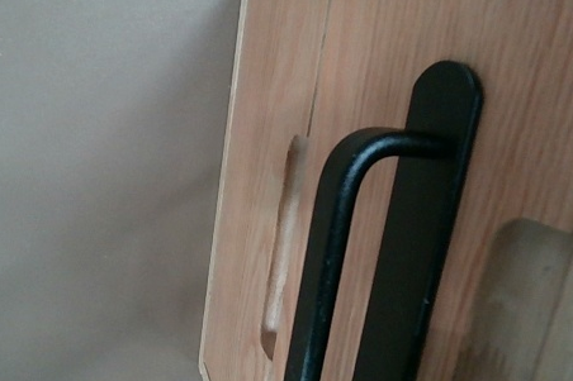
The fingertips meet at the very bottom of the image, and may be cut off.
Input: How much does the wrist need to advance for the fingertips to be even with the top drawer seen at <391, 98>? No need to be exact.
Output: 2cm ahead.
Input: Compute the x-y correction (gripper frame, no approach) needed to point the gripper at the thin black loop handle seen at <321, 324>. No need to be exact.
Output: Move 3cm to the right and 2cm up to align with the thin black loop handle seen at <321, 324>.
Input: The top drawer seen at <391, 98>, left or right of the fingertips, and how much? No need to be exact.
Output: 6cm to the right, more or less.
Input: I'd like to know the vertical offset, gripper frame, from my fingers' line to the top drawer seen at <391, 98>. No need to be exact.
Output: Go 9cm up.
